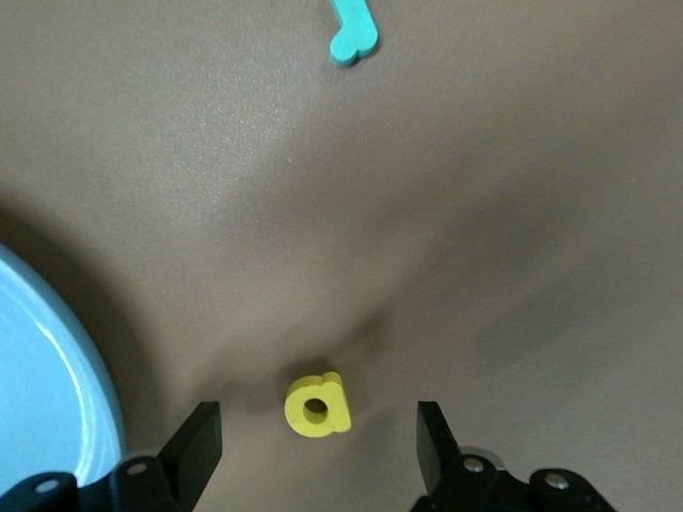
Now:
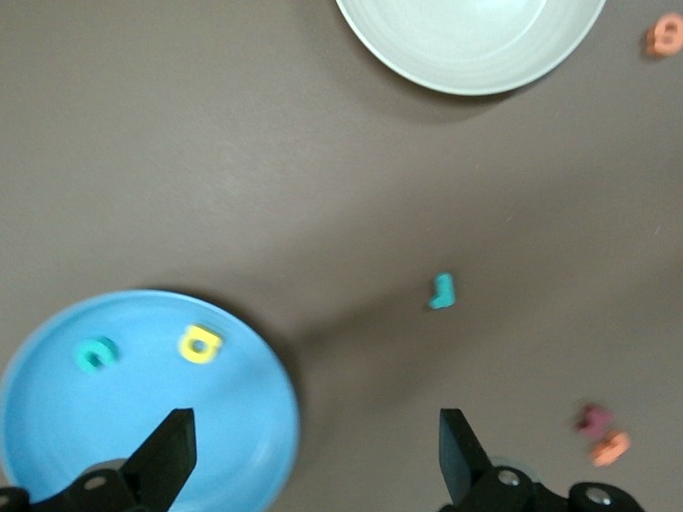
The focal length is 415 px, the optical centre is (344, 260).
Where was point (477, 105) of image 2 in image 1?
out of view
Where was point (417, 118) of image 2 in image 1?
out of view
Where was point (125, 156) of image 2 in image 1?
out of view
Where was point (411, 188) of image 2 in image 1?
out of view
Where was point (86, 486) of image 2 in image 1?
on the gripper
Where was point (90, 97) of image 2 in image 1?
out of view
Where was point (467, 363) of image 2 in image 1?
[457, 177]
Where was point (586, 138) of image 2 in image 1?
out of view
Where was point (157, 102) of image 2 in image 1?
out of view
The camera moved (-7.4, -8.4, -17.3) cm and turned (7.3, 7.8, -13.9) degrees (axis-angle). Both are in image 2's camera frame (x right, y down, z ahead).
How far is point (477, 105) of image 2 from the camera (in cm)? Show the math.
Same point in image 1: out of view, so can't triangulate
Estimated depth ≈ 29.9 cm
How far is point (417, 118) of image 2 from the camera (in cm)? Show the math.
Same point in image 1: out of view, so can't triangulate
Estimated depth ≈ 29.6 cm
